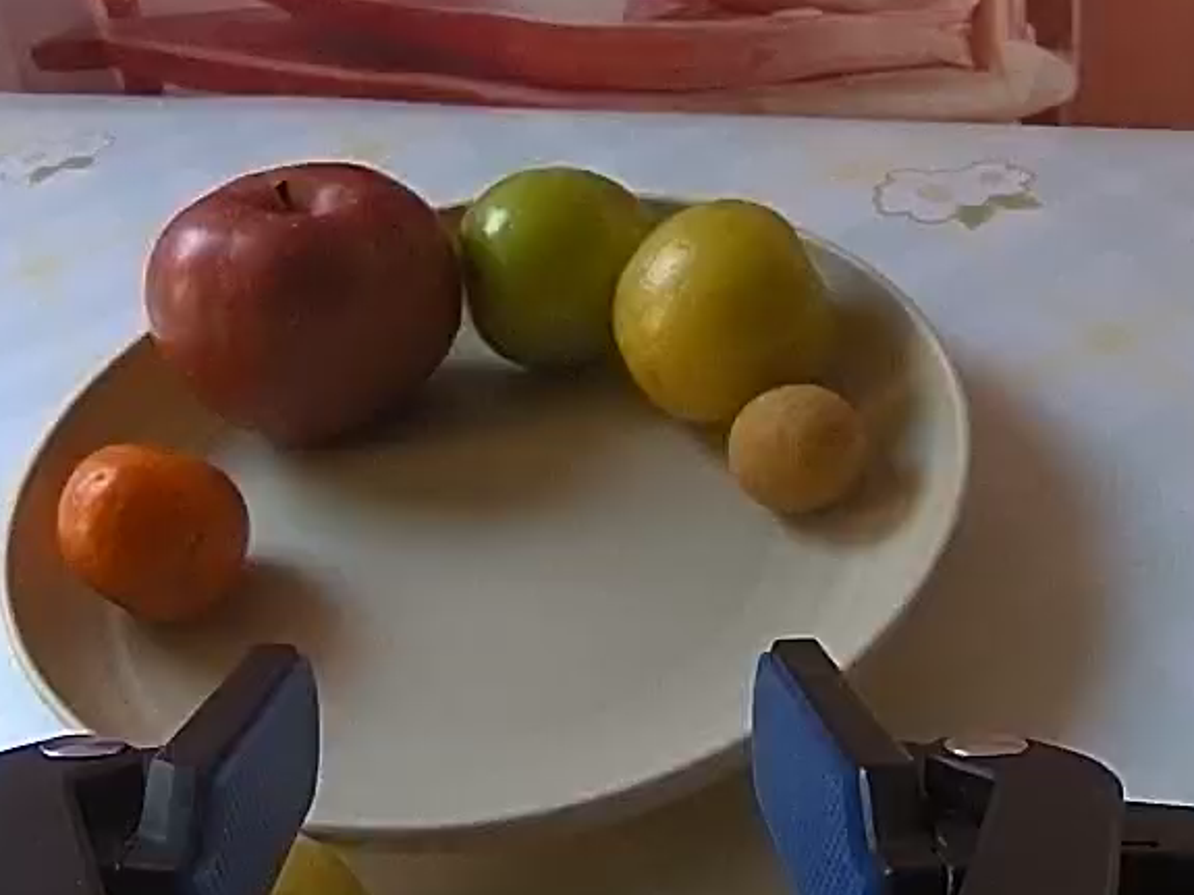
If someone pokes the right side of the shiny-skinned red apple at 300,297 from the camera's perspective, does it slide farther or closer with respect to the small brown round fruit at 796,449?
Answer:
farther
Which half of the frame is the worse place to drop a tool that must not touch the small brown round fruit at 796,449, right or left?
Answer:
right
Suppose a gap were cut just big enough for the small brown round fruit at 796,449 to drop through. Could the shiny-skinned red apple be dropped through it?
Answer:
no
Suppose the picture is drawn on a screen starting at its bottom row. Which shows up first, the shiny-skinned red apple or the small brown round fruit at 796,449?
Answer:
the small brown round fruit
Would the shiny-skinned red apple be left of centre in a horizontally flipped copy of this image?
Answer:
no
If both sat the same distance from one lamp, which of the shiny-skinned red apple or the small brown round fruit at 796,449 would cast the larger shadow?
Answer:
the shiny-skinned red apple
